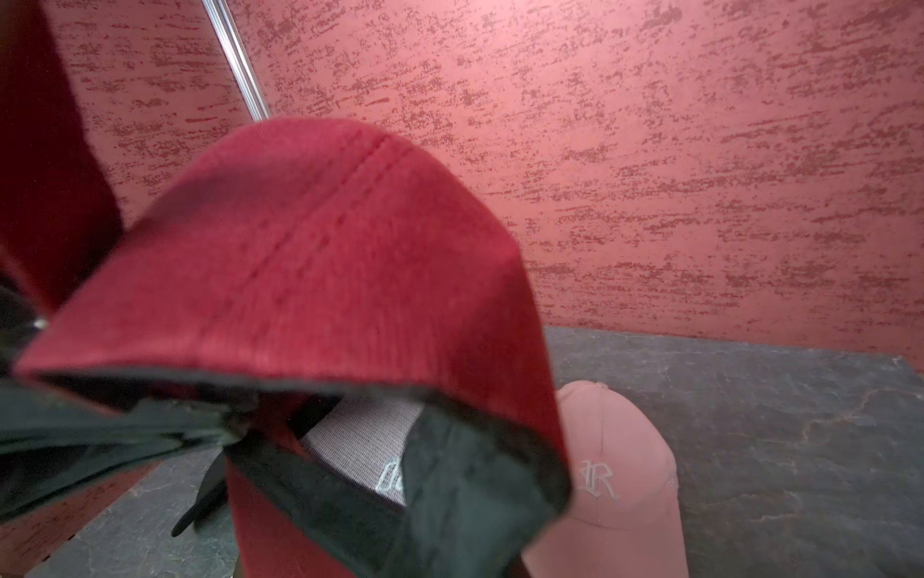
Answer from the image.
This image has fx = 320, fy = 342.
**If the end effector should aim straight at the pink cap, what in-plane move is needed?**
Right: 16.2 cm; down: 27.2 cm.

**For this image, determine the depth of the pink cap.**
~32.9 cm.

